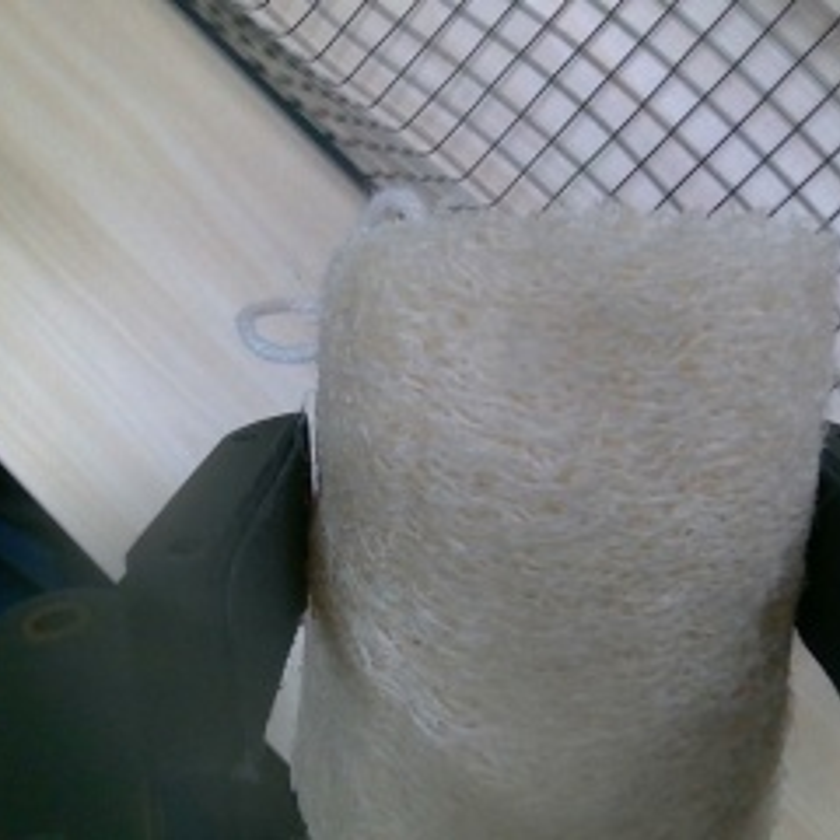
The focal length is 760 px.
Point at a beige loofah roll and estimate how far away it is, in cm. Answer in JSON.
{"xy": [575, 358], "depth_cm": 7.2}
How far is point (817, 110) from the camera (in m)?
0.22
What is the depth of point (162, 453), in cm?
29.4
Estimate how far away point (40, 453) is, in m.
0.31
